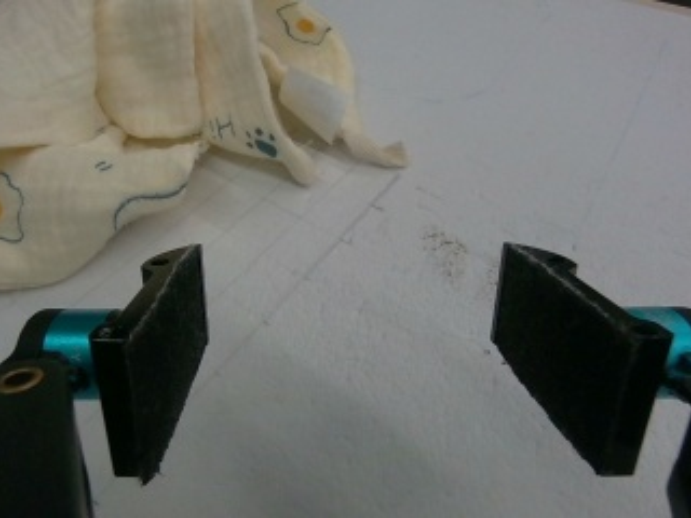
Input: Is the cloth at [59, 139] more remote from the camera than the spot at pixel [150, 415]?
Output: yes
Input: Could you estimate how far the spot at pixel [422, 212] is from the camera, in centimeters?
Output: Somewhere near 19.8 centimeters.
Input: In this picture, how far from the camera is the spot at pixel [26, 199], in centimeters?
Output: It's roughly 15.1 centimeters from the lens.
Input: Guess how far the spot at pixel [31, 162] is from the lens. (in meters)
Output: 0.153 meters.
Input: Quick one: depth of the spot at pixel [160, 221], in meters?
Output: About 0.186 meters from the camera.
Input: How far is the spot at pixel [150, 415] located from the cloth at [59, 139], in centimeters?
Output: 14.2 centimeters
